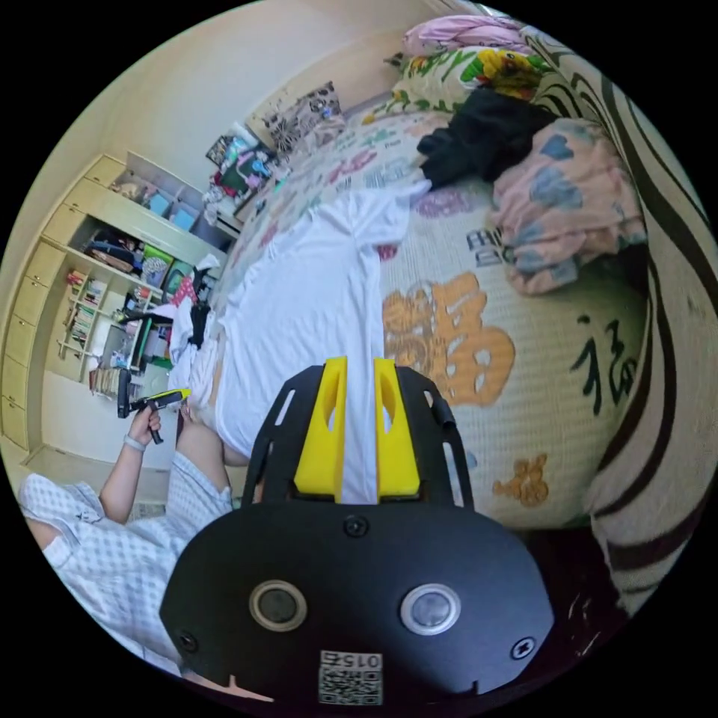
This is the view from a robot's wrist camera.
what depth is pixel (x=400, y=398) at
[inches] Around 3.6 in
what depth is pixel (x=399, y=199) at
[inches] Around 13.7 in
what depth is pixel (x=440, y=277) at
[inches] Around 10.5 in
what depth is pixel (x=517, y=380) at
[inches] Around 7.5 in
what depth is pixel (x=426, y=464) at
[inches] Around 2.6 in
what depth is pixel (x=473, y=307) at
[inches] Around 9.2 in
